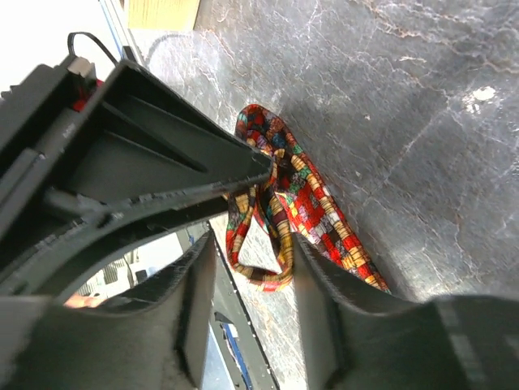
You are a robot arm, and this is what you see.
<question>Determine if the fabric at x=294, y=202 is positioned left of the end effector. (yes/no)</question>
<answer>no</answer>
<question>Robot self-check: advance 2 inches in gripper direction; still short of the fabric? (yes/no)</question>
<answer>no</answer>
